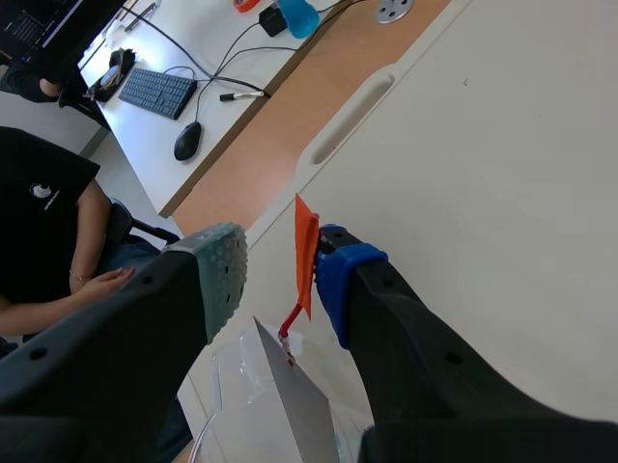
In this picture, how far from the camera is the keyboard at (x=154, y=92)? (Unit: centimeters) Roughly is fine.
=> Roughly 105 cm.
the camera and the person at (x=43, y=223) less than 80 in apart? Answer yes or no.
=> yes
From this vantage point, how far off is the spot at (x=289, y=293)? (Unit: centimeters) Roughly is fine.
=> I'd estimate 29 cm.
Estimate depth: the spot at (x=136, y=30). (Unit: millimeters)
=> Estimated at 1369 mm.
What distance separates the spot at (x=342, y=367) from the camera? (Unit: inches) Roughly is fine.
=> It's about 10 in away.
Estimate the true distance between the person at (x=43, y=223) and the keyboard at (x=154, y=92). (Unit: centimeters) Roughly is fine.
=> Straight line: 46 cm.
